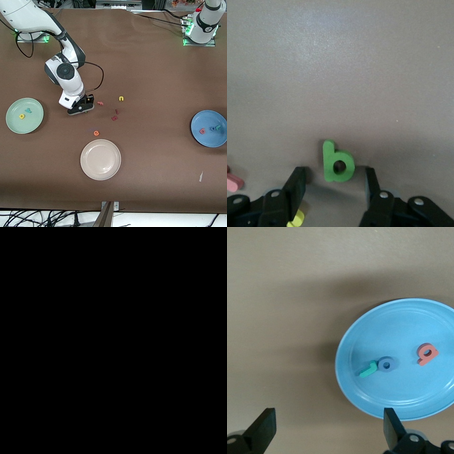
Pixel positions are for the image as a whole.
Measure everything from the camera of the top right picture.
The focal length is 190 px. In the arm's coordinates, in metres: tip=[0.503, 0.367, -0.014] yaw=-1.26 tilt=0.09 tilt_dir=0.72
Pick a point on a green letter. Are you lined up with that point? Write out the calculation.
Green letter: at (336, 163)
Spot straight below the gripper: (335, 178)
Offset right in the image ~ 0.001 m
Offset up in the image ~ 0.014 m
Image right, in the arm's axes = (cos(yaw), sin(yaw)) = (cos(-1.26), sin(-1.26)) = (0.306, -0.952)
Image up, in the arm's axes = (-sin(yaw), cos(yaw)) = (0.952, 0.306)
Move = offset right * image right + offset up * image up = 0.001 * (0.306, -0.952) + 0.014 * (0.952, 0.306) = (0.014, 0.003) m
Target = tip + move = (0.503, 0.367) + (0.014, 0.003) = (0.517, 0.370) m
Length of the move = sqrt(0.014**2 + 0.003**2) = 0.014 m
Lined up (within 0.02 m)? 0.014 < 0.02, so yes
